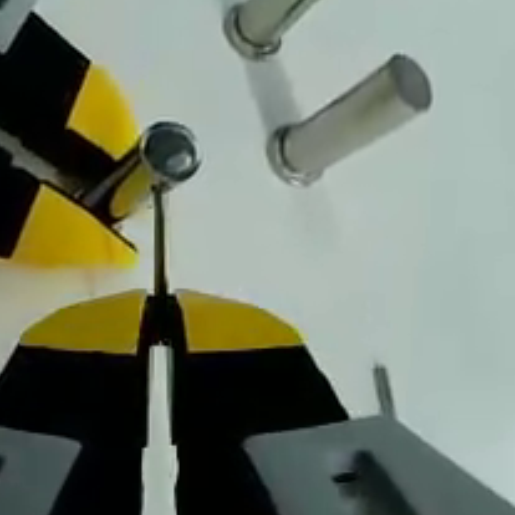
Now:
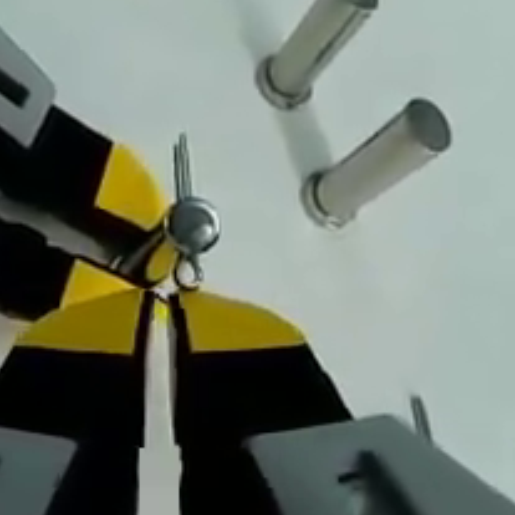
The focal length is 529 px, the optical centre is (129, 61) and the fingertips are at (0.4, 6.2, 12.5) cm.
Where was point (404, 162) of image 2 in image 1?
[377, 122]
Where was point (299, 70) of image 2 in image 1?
[270, 21]
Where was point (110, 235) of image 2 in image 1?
[78, 162]
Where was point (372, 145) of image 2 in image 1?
[344, 102]
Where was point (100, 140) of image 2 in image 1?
[78, 57]
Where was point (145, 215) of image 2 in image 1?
[116, 142]
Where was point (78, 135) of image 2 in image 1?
[56, 48]
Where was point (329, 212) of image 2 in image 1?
[296, 169]
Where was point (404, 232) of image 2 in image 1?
[369, 198]
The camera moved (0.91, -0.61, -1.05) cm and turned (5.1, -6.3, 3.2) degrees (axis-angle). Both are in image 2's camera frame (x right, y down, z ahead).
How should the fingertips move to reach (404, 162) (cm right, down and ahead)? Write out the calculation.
Match in image 1: (377, 122)
Lens distortion: too large to triangulate
Depth: about 14.8 cm
Right of the camera: about 8.6 cm
Down from the camera: about 3.2 cm
Offset = (right, down, depth) - fingertips = (8.6, 3.2, 14.8) - (0.4, 6.2, 12.5) = (8.2, -3.0, 2.3) cm
Between the fingers? no
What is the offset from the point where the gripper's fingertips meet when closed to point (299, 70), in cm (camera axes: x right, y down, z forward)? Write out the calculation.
Match in image 1: (270, 21)
Lens distortion: too large to triangulate
Depth: about 20.2 cm
Right of the camera: about 6.7 cm
Down from the camera: about 0.4 cm
Offset = (right, down, depth) - fingertips = (6.7, 0.4, 20.2) - (0.4, 6.2, 12.5) = (6.3, -5.8, 7.7) cm
Between the fingers? no
